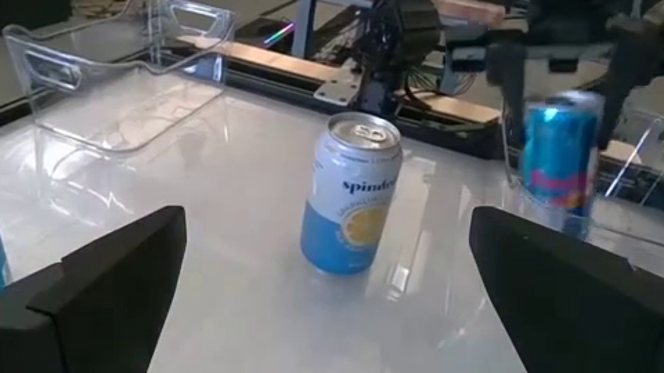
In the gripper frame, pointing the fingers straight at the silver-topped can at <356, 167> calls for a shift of 3.2 centimetres right and 6.2 centimetres down.
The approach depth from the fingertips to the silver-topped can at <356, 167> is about 19.2 centimetres.
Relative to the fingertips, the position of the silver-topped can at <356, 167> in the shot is higher.
